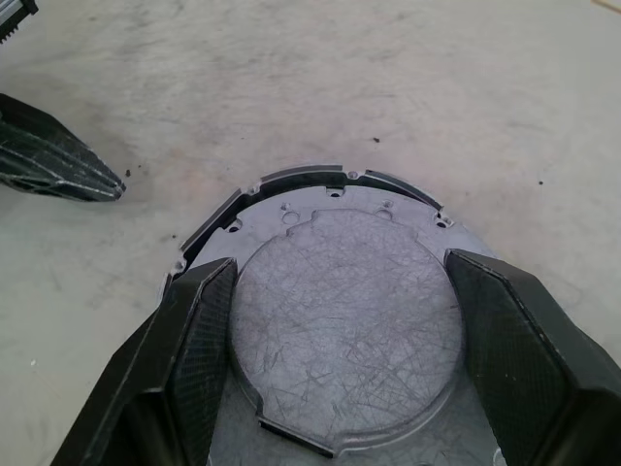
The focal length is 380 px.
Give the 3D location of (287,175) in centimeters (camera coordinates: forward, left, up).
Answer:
(14.0, 0.6, 2.1)

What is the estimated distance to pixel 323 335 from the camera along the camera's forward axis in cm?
8.9

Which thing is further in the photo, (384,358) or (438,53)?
(438,53)

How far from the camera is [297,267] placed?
100 mm

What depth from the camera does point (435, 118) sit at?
0.162 meters

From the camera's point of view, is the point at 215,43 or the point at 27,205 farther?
the point at 215,43

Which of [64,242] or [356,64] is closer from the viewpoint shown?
[64,242]

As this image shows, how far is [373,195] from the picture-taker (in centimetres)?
11.7

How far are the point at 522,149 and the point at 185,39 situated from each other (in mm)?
177

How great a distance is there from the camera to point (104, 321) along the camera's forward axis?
0.125 m

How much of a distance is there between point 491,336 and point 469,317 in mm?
11

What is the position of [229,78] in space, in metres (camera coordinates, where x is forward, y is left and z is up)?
(0.188, 0.037, 0.077)

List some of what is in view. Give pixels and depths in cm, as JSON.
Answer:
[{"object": "silvery lid", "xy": [339, 310], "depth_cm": 9.2}]

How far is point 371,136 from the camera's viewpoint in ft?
0.525

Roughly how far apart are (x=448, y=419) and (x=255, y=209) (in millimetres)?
74

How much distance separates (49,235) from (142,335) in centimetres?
10.9

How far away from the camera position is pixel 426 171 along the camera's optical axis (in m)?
0.147

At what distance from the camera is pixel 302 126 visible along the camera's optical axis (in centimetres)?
16.7
